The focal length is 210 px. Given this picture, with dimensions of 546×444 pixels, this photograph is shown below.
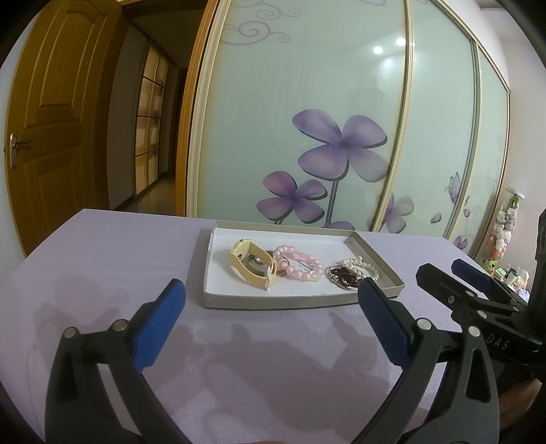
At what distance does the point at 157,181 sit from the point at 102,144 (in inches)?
75.35

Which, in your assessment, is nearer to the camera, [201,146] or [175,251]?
[175,251]

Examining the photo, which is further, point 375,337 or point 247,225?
point 247,225

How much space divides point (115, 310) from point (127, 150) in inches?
91.96

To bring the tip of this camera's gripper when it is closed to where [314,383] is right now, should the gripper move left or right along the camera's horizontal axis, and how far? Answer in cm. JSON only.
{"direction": "right", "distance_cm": 4.0}

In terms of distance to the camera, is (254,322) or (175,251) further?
(175,251)

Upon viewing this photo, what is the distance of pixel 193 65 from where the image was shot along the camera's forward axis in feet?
1.673

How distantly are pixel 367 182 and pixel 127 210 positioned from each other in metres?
2.362

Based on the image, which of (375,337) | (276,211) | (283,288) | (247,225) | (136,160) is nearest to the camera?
(375,337)

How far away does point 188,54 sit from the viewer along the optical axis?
7.462 feet

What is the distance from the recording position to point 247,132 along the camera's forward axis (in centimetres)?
66.9

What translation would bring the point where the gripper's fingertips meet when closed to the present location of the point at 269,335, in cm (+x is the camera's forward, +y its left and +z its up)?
(7.4, 0.3, -8.7)

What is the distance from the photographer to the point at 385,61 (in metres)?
0.589

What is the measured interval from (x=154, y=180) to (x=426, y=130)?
338.2cm

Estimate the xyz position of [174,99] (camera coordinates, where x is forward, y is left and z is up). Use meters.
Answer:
(2.775, 1.635, 2.060)

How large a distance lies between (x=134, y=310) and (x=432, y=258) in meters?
0.634

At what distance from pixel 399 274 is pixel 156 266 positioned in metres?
0.428

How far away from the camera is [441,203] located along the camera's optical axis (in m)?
0.999

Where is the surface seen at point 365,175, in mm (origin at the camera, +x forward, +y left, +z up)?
(811, -394, 199)

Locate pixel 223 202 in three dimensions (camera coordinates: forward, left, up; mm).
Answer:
(767, 183, 78)

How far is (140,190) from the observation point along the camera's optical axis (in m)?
2.394

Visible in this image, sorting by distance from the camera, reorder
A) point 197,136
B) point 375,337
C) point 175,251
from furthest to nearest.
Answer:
1. point 197,136
2. point 175,251
3. point 375,337

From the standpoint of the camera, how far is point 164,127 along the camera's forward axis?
9.387ft

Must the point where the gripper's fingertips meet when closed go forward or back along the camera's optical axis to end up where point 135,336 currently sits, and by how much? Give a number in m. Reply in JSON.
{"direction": "back", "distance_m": 0.077}

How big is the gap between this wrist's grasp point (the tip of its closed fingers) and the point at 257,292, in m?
0.146

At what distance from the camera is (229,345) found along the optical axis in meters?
0.183

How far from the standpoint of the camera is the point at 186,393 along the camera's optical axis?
124mm
